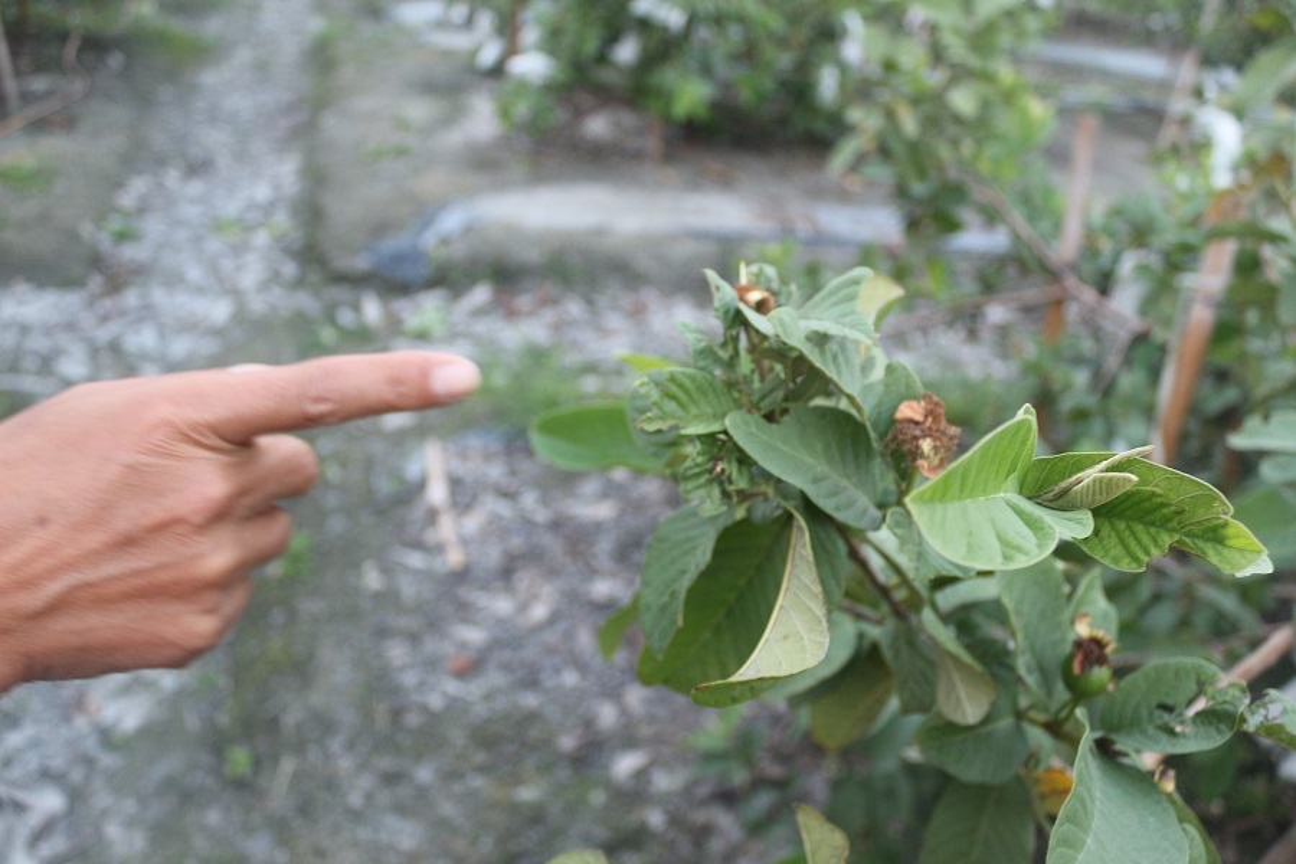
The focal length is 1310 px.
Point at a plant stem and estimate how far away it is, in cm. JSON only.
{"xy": [874, 575], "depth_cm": 42.4}
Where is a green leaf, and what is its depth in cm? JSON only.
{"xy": [1157, 517], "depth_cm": 32.1}
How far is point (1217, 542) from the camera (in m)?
0.318
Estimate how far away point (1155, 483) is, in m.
0.319
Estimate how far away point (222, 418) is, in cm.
48.9
